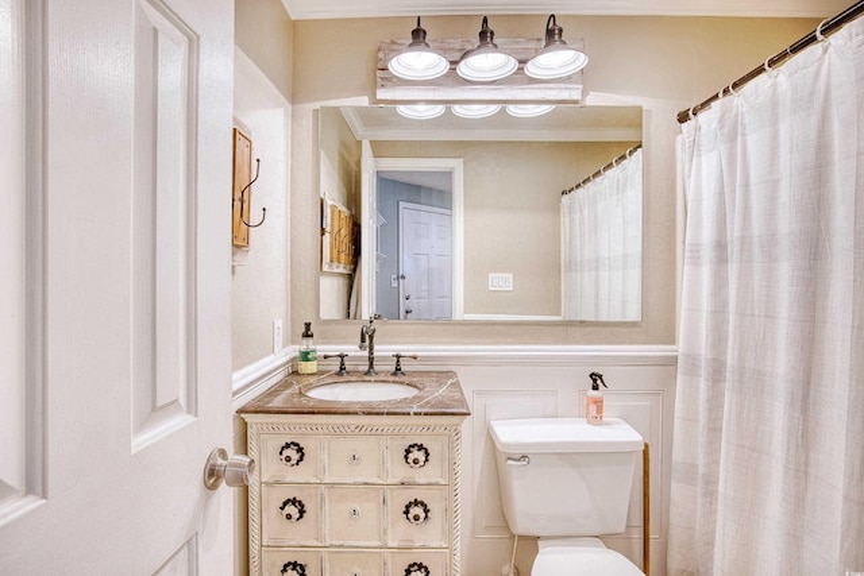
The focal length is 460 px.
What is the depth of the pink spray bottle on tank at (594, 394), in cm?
170.9
